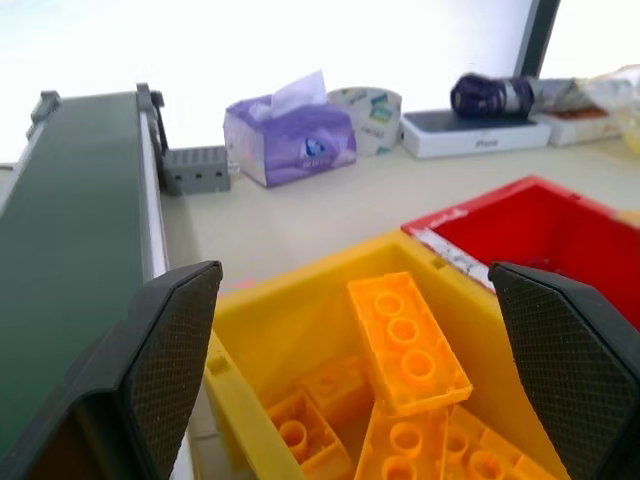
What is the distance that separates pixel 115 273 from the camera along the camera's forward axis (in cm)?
19.4

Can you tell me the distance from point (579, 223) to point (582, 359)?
208 millimetres

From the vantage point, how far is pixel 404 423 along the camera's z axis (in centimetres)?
16.0

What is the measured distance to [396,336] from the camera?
0.549 ft

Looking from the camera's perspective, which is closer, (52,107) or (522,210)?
(522,210)

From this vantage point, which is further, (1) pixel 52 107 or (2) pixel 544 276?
(1) pixel 52 107

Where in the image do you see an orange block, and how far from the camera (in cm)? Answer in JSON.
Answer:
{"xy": [409, 343], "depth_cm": 16.2}

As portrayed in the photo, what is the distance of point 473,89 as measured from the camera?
50.3 centimetres

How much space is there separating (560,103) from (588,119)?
0.04 meters

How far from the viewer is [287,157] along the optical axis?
41.1 centimetres

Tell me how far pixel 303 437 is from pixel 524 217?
194mm

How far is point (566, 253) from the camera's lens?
0.825ft

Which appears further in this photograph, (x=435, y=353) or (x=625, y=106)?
(x=625, y=106)

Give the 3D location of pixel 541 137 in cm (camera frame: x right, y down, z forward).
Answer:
(28.4, -13.5, 50.4)

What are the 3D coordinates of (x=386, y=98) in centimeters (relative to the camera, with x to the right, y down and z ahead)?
(8.3, -18.0, 49.4)

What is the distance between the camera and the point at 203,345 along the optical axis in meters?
0.09

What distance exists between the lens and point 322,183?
1.409 ft

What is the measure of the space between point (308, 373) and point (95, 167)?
229 millimetres
